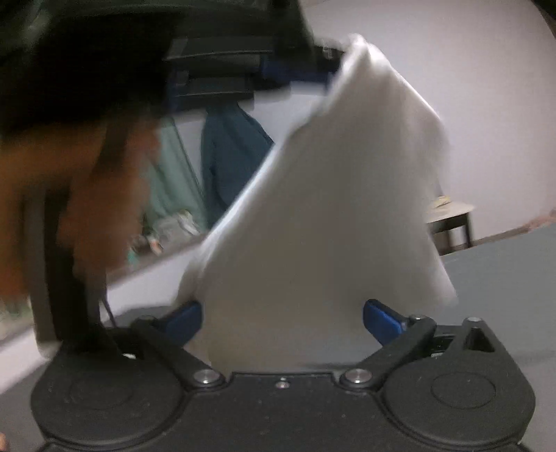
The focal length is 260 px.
> What's the length of the vector from the surface at (236, 48) to the surface at (158, 413)?
0.136 metres
> How far from the surface at (287, 85) is the surface at (484, 249)?
0.573 metres
> what is distance between the surface at (253, 382) and the surface at (415, 65)
1.932 metres
> Is the surface at (287, 85) at less than 0.06 metres from the camera?
nope
